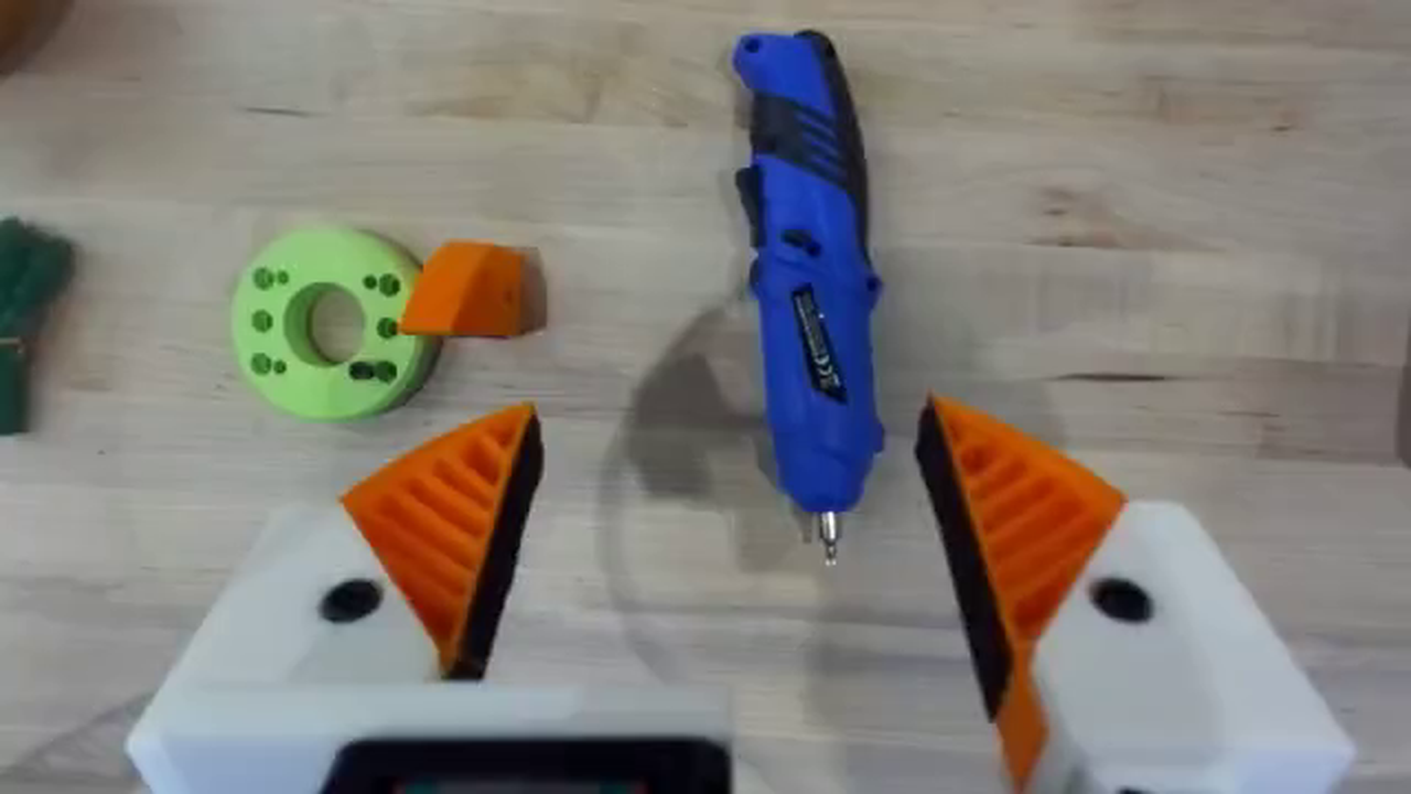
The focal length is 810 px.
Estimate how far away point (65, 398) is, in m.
0.39
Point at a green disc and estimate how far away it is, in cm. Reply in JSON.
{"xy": [320, 261], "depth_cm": 36.0}
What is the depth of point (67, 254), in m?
0.38
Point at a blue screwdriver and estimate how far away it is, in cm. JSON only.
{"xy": [816, 285], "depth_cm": 33.0}
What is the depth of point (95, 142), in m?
0.38
